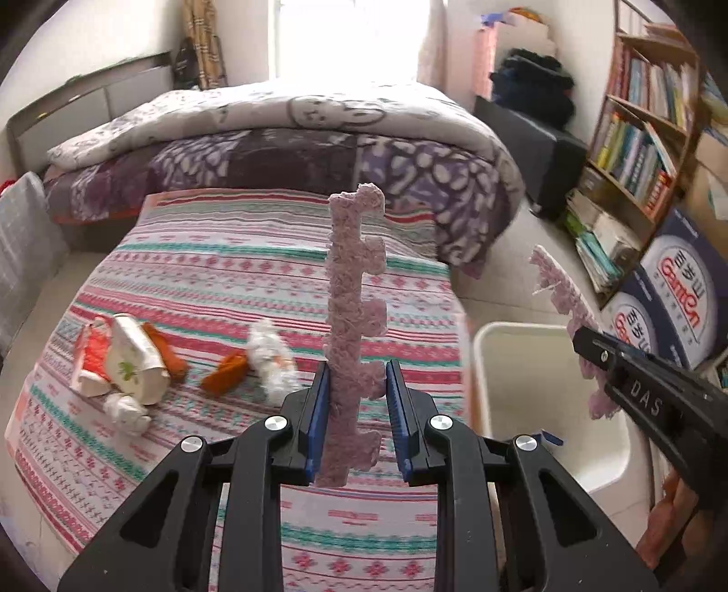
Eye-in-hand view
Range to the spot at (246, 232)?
39.4 cm
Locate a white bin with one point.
(553, 410)
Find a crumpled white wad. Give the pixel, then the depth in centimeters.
(271, 360), 24.1 cm
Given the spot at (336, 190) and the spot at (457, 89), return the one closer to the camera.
The spot at (336, 190)
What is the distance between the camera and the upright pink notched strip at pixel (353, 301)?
12.2 cm
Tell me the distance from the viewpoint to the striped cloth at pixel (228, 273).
34.2 cm
